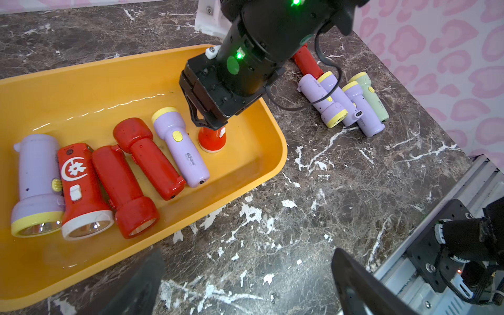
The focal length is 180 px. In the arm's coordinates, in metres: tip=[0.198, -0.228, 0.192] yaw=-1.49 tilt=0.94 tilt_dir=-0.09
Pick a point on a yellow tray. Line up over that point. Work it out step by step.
Yellow tray: at (71, 103)
Spot straight below the gripper: (218, 251)
Error right in the picture: about -0.234 m
Error up in the picture: about 0.188 m
Picture right, in the arm's axes = (cos(yaw), sin(yaw)) = (cos(-1.49), sin(-1.49)) = (0.081, -0.997)
Picture up, in the arm's axes = (-sin(yaw), cos(yaw)) = (0.997, 0.081)
Move = error right * picture right + error up * picture up = -0.234 * (0.081, -0.997) + 0.188 * (0.997, 0.081) = (0.168, 0.249) m
Goal = tip + move = (0.198, -0.228) + (0.168, 0.249) = (0.366, 0.021) m
Length of the move = sqrt(0.168^2 + 0.249^2) = 0.300 m
Lined up already (within 0.02 m)? 0.300 >= 0.02, so no
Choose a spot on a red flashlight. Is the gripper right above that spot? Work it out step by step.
Red flashlight: at (137, 214)
Spot straight below the gripper: (218, 251)
Error right in the picture: about -0.102 m
Error up in the picture: about 0.039 m
Picture right, in the arm's axes = (cos(yaw), sin(yaw)) = (cos(-1.49), sin(-1.49)) = (0.081, -0.997)
Picture up, in the arm's axes = (-sin(yaw), cos(yaw)) = (0.997, 0.081)
Move = error right * picture right + error up * picture up = -0.102 * (0.081, -0.997) + 0.039 * (0.997, 0.081) = (0.031, 0.105) m
Goal = tip + move = (0.198, -0.228) + (0.031, 0.105) = (0.229, -0.123) m
Length of the move = sqrt(0.031^2 + 0.105^2) = 0.109 m
Lined up (within 0.02 m)? 0.109 >= 0.02, so no
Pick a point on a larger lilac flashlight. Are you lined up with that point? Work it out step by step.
Larger lilac flashlight: at (37, 212)
Spot straight below the gripper: (218, 251)
Error right in the picture: about -0.203 m
Error up in the picture: about 0.038 m
Picture right, in the arm's axes = (cos(yaw), sin(yaw)) = (cos(-1.49), sin(-1.49)) = (0.081, -0.997)
Picture up, in the arm's axes = (-sin(yaw), cos(yaw)) = (0.997, 0.081)
Move = error right * picture right + error up * picture up = -0.203 * (0.081, -0.997) + 0.038 * (0.997, 0.081) = (0.021, 0.205) m
Goal = tip + move = (0.198, -0.228) + (0.021, 0.205) = (0.219, -0.023) m
Length of the move = sqrt(0.021^2 + 0.205^2) = 0.206 m
Lined up (within 0.02 m)? 0.206 >= 0.02, so no
